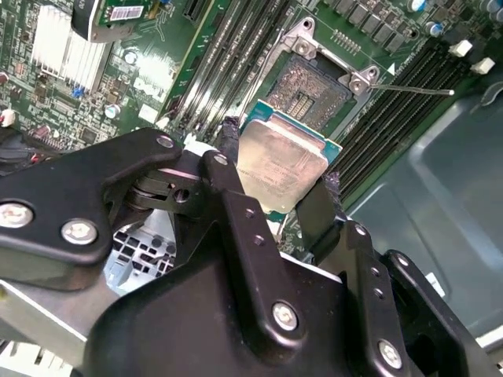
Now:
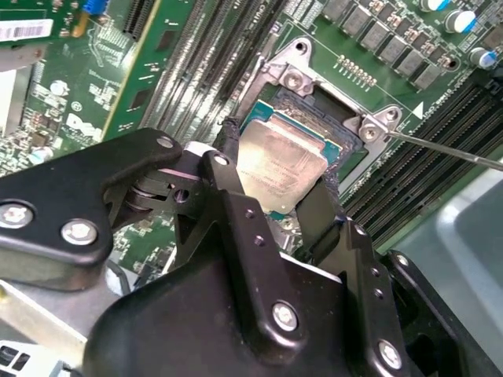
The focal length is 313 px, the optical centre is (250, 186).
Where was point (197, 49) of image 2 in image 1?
[234, 27]
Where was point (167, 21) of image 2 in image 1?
[218, 6]
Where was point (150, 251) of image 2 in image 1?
hidden
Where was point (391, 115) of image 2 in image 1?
[372, 73]
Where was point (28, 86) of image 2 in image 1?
[108, 57]
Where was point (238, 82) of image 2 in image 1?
[263, 50]
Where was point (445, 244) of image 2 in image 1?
[414, 169]
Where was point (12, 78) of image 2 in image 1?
[100, 50]
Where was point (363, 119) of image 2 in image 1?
[352, 76]
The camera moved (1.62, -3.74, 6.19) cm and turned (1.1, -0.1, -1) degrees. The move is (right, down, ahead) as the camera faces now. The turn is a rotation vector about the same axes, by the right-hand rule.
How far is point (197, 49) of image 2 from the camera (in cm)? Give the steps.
In image 1: (234, 27)
Lens distortion: small
Corrected for the turn = (234, 27) rotated by (-1.1, 0.1, 1) degrees = (237, 34)
Disparity in x = 237 - 197 = 40 px
Pixels from centre = 237 - 250 = -13 px
Depth = (focal length × move right - pixels from centre × move ahead) / disparity = (313 × 1.62 - (-13) × 6.19) / 40 = (507.06 - (-80.47)) / 40 = 587.53 / 40 = 14.7 cm
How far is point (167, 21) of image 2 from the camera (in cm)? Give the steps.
In image 1: (218, 6)
Lens distortion: small
Corrected for the turn = (218, 6) rotated by (-1.1, 0.1, 1) degrees = (222, 13)
Disparity in x = 222 - 167 = 55 px
Pixels from centre = 222 - 250 = -28 px
Depth = (focal length × move right - pixels from centre × move ahead) / disparity = (313 × 1.62 - (-28) × 6.19) / 55 = (507.06 - (-173.32)) / 55 = 680.38 / 55 = 12.4 cm
